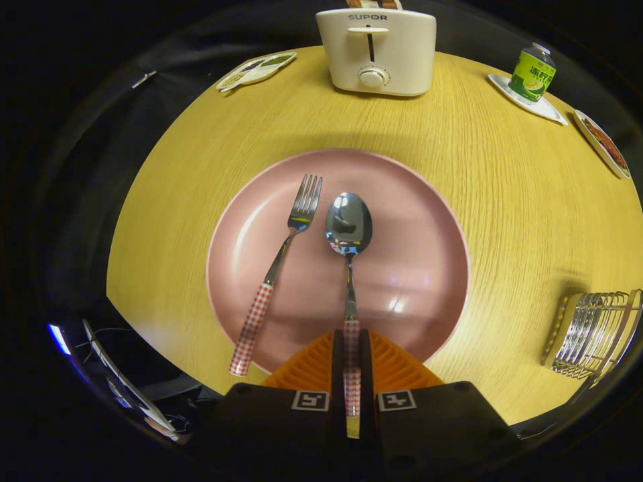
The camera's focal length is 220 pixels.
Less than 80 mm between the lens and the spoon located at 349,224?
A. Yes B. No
B
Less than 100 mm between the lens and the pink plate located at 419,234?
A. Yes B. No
B
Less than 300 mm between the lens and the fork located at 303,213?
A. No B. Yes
B
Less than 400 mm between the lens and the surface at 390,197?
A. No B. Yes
B
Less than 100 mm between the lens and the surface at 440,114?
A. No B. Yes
A
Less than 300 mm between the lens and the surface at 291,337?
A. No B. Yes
B
